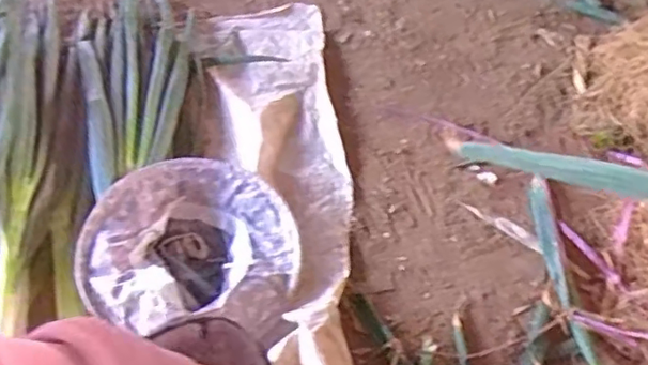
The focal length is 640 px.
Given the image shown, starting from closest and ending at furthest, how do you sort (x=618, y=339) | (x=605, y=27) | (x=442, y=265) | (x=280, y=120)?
1. (x=618, y=339)
2. (x=442, y=265)
3. (x=280, y=120)
4. (x=605, y=27)

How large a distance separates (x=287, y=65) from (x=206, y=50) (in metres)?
0.146

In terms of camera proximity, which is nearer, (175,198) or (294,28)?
(175,198)

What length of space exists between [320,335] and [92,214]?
0.349 metres

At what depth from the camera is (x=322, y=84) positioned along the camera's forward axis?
1106 millimetres

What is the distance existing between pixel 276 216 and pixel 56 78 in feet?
1.423

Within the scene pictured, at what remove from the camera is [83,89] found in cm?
100.5

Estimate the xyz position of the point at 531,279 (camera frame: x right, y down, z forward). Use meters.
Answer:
(0.284, 0.131, 0.882)

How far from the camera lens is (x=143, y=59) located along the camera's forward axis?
1.106 metres

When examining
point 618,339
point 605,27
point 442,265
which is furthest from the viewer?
point 605,27

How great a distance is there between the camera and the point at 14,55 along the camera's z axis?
1012mm

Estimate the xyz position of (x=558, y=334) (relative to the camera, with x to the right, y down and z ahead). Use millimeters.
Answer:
(296, 190, 821)

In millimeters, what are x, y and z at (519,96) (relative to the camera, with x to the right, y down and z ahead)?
(331, -146, 1077)

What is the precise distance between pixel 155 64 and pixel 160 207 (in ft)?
0.963

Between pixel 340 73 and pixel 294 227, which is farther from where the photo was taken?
pixel 340 73

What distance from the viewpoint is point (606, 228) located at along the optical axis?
36.23 inches

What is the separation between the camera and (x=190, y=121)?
3.550 feet

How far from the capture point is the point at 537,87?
108.9 centimetres

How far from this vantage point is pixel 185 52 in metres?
1.089

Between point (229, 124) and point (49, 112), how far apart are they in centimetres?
27.7

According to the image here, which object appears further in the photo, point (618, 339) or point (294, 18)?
point (294, 18)

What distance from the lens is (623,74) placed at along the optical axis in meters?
1.014

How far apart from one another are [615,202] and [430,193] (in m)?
0.265
